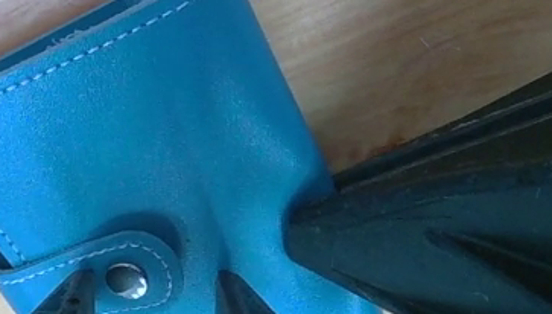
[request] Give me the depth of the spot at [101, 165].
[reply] 13.0 cm.
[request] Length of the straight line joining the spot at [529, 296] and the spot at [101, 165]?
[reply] 8.0 cm.
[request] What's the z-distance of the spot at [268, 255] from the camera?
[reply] 14.7 cm.
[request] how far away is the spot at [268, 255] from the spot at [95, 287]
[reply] 3.9 cm.
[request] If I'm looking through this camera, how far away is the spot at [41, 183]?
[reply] 13.0 cm.
